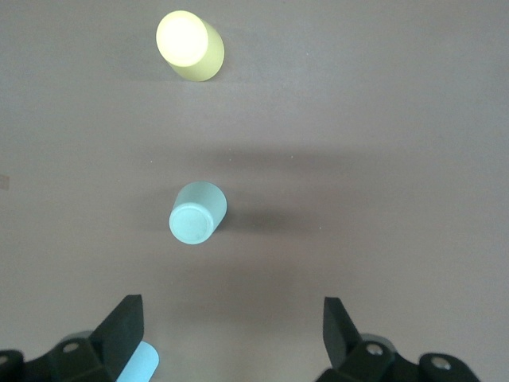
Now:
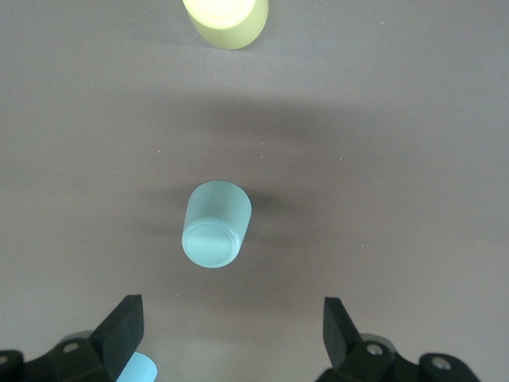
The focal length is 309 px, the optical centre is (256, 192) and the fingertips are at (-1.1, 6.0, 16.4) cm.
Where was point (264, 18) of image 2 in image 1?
[220, 56]
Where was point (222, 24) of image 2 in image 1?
[187, 62]
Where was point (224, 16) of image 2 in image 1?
[188, 57]
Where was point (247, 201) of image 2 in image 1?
[223, 195]
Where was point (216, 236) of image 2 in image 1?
[194, 217]
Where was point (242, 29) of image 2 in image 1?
[204, 65]
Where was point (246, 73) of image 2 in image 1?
[213, 97]
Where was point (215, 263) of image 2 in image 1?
[195, 239]
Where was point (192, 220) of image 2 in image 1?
[176, 206]
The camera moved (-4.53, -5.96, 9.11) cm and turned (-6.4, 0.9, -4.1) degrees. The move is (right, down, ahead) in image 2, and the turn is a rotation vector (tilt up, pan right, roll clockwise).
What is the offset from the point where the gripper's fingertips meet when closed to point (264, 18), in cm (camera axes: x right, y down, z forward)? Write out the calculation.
In image 1: (220, 56)
Lens distortion: small
Without the rotation = (220, 56) rotated by (6.4, -0.9, 4.1) degrees = (225, 10)
Shift in x = 225 - 264 = -39 px
Pixels from centre = 225 - 256 = -31 px
Depth = (focal length × move right - pixels from centre × move ahead) / shift = (309 × (-4.53) - (-31) × 9.11) / (-39) = (-1399.77 - (-282.41)) / (-39) = -1117.36 / (-39) = 28.7 cm
Right of the camera = (x - centre x) × depth / focal length = (264 - 256) × 28.7 / 309 = 0.7 cm
Down from the camera = (y - centre y) × depth / focal length = (18 - 192) × 28.7 / 309 = -16.2 cm
Offset = (right, down, depth) - fingertips = (0.7, -16.2, 28.7) - (-1.1, 6.0, 16.4) = (1.8, -22.2, 12.3) cm
Is that point where the fingertips would close? no
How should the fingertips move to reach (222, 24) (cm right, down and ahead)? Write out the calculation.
In image 1: (187, 62)
Lens distortion: small
Without the rotation = (187, 62) rotated by (6.4, -0.9, 4.1) degrees = (189, 13)
Shift in x = 189 - 222 = -33 px
Pixels from centre = 189 - 256 = -67 px
Depth = (focal length × move right - pixels from centre × move ahead) / shift = (309 × (-4.53) - (-67) × 9.11) / (-33) = (-1399.77 - (-610.37)) / (-33) = -789.4 / (-33) = 23.9 cm
Right of the camera = (x - centre x) × depth / focal length = (222 - 256) × 23.9 / 309 = -2.6 cm
Down from the camera = (y - centre y) × depth / focal length = (24 - 192) × 23.9 / 309 = -13.0 cm
Offset = (right, down, depth) - fingertips = (-2.6, -13.0, 23.9) - (-1.1, 6.0, 16.4) = (-1.5, -19.0, 7.5) cm
Is that point where the fingertips would close? no
